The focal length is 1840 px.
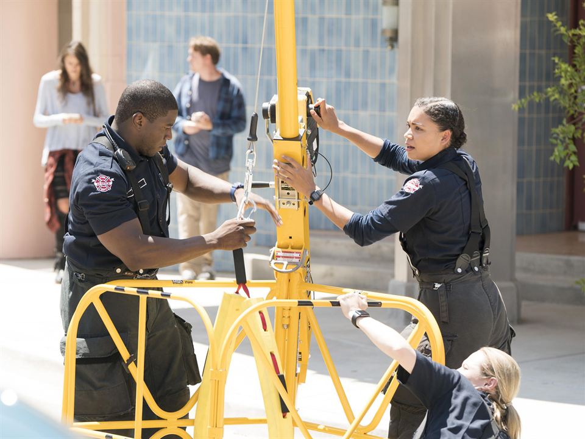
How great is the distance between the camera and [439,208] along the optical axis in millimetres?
8190

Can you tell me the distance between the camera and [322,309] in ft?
54.4

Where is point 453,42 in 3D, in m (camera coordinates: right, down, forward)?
(1.28, -1.40, 14.61)

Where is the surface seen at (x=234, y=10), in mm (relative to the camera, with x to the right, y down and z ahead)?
(-625, -2265, 20005)

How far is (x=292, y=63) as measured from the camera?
27.3 ft

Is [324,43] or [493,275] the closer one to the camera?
[493,275]

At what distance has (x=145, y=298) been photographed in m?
7.91

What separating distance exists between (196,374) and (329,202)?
1159 mm

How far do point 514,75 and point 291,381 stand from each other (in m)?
7.08

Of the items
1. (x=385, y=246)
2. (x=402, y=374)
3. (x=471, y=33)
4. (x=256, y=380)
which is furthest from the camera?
(x=385, y=246)

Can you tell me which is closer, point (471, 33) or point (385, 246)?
point (471, 33)

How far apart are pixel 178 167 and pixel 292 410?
2.25m

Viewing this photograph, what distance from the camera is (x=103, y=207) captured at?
789 centimetres

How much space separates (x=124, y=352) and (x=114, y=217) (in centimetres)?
66

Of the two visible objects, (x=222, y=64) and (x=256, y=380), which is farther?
(x=222, y=64)

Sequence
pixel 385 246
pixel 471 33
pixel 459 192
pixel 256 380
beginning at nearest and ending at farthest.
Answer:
pixel 459 192
pixel 256 380
pixel 471 33
pixel 385 246

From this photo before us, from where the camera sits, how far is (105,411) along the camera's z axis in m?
8.23

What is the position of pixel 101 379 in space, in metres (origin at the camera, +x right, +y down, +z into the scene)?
(-0.85, 0.71, 8.21)

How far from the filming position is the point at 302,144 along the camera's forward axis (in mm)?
8485

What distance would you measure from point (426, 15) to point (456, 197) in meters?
6.77

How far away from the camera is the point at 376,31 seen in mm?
19328

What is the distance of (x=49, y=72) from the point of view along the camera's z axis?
70.5 ft

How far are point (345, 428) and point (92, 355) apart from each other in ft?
8.99
